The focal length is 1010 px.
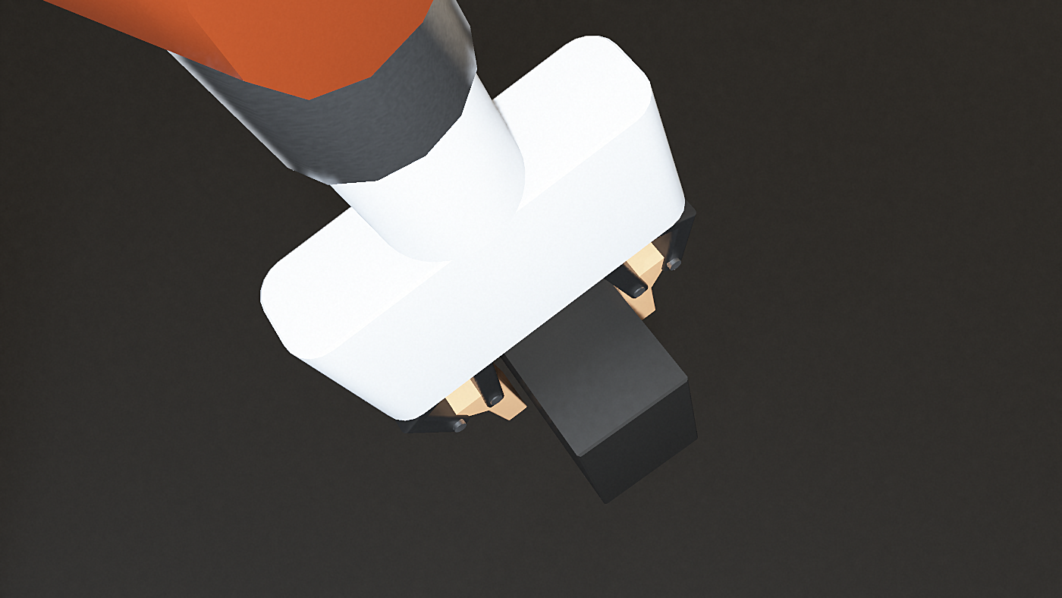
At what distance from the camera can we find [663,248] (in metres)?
0.334

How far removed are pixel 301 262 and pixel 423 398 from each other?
60mm

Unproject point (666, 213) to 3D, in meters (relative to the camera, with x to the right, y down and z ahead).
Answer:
(0.040, -0.025, 0.297)

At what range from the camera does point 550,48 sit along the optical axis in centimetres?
162.6

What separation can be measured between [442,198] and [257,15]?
0.092 metres

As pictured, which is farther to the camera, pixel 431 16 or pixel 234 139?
pixel 234 139

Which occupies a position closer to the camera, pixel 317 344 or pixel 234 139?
pixel 317 344

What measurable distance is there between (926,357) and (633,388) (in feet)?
2.476

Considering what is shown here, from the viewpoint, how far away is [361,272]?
0.256 metres

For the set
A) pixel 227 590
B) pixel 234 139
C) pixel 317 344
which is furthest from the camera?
pixel 234 139

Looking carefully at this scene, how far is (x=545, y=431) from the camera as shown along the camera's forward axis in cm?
81.8

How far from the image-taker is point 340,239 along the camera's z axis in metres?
0.261

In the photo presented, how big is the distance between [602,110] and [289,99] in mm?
100

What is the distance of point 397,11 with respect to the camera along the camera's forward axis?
0.516 ft

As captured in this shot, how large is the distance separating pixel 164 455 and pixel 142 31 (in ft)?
2.139

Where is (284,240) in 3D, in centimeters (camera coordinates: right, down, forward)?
(-24.6, -5.9, 101.3)

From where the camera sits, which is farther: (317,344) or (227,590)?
(227,590)

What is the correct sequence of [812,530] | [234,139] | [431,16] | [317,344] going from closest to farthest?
[431,16] → [317,344] → [812,530] → [234,139]

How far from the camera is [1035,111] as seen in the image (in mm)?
1704

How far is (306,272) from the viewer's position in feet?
0.854

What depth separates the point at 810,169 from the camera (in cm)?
135.5

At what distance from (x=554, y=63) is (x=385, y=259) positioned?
0.067 metres

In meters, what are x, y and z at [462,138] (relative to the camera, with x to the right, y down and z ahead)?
(-0.014, -0.034, 0.212)
